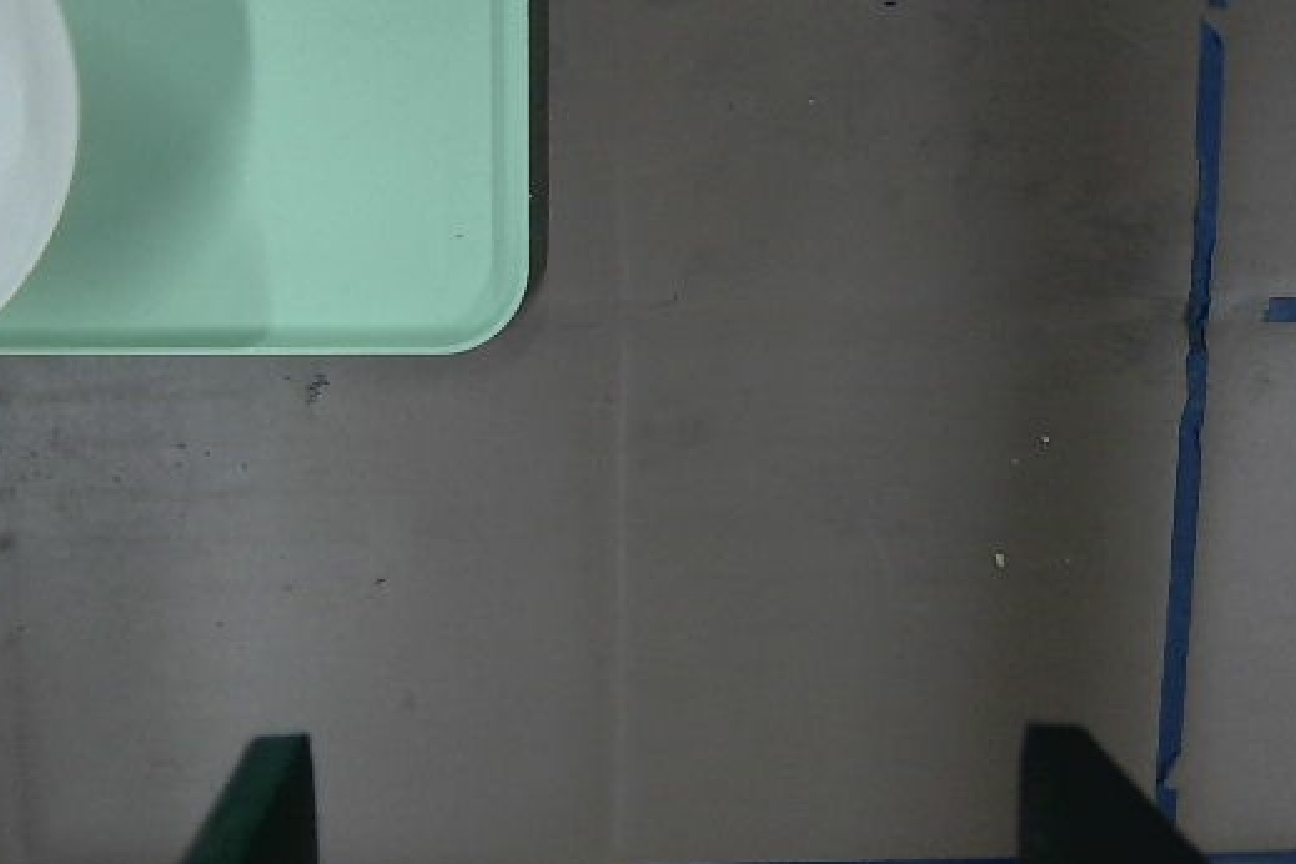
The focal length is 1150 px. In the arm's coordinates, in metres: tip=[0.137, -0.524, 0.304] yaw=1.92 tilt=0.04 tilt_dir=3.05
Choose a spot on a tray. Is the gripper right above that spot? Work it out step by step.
Tray: pixel (370, 68)
Spot straight below the gripper: (595, 445)
Error right in the picture ≈ -0.084 m
Error up in the picture ≈ 0.147 m
Picture right, in the arm's axes = (cos(yaw), sin(yaw)) = (cos(1.92), sin(1.92)) = (-0.342, 0.940)
Picture up, in the arm's axes = (-sin(yaw), cos(yaw)) = (-0.940, -0.342)
Move = error right * picture right + error up * picture up = -0.084 * (-0.342, 0.940) + 0.147 * (-0.940, -0.342) = (-0.109, -0.129) m
Goal = tip + move = (0.137, -0.524) + (-0.109, -0.129) = (0.028, -0.653) m
Length of the move = sqrt((-0.109)^2 + (-0.129)^2) = 0.169 m
Lined up (within 0.02 m)? 0.169 >= 0.02, so no
